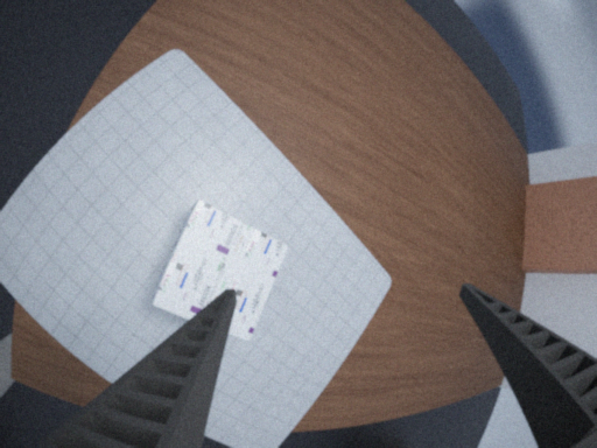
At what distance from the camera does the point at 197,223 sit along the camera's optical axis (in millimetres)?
287

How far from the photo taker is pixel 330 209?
0.462m

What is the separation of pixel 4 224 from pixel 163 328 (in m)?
0.269

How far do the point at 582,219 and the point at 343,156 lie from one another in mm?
1157

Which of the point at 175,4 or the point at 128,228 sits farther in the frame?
the point at 175,4

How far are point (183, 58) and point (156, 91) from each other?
7.1 centimetres

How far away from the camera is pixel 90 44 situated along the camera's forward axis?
88.3 centimetres

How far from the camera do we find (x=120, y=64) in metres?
0.305

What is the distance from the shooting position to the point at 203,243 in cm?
28.9

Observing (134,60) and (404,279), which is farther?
(404,279)

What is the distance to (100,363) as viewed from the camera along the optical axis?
0.909 ft

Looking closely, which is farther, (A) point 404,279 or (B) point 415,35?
(B) point 415,35

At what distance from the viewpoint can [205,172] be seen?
1.202 ft

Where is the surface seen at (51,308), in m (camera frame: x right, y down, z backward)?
(-0.318, 0.109, -0.252)

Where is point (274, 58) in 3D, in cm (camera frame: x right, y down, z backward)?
(-4.1, -28.5, -42.6)

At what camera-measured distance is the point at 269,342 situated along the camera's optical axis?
1.306 ft

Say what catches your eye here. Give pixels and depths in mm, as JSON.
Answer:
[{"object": "box", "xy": [218, 266], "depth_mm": 295}]

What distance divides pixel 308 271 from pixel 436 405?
615 mm
